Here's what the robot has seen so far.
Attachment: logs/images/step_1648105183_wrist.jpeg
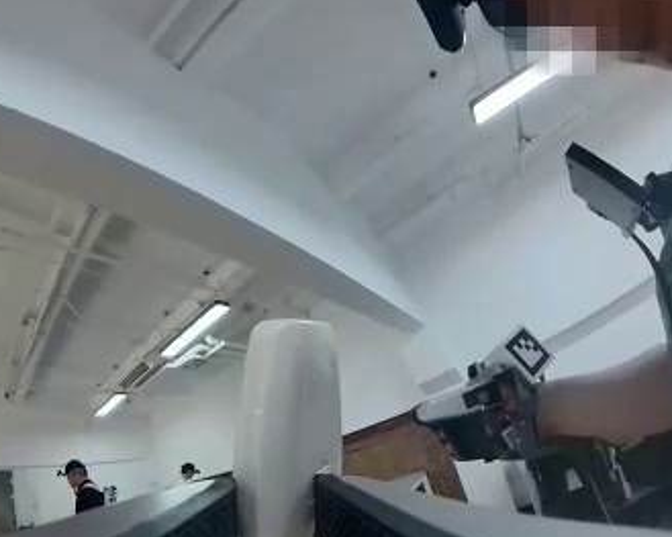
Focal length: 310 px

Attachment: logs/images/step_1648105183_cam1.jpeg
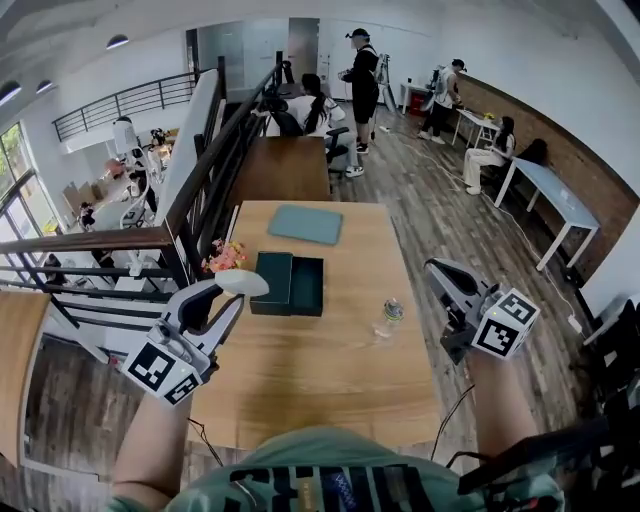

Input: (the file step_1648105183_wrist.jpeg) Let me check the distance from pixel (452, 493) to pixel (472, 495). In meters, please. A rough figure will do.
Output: 0.3m
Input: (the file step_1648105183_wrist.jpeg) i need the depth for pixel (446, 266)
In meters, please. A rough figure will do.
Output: 3.3m
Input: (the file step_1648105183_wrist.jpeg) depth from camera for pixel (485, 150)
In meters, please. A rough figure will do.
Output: 2.9m
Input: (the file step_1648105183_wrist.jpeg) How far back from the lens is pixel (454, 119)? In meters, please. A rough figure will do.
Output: 2.6m
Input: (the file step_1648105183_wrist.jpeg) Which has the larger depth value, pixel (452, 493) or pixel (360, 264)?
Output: pixel (452, 493)
